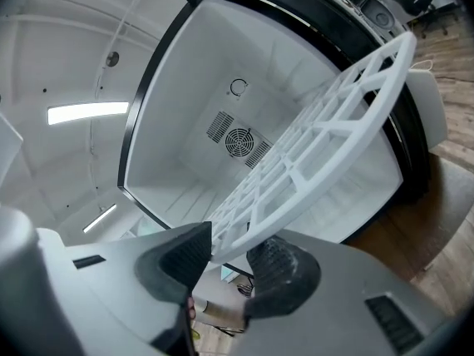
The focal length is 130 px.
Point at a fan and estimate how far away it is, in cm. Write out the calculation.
Position in the image: (239, 142)
Opposite edges: (225, 146), (253, 139)
Apparent size = √((253 − 225)² + (146 − 139)²) = 29 px
Real size ≈ 8.0 cm
Depth = focal length × real size / apparent size = 130 × 8.0 / 29 = 35.9 cm
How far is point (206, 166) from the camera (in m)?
0.400
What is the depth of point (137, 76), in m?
1.863
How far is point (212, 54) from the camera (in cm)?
19.2
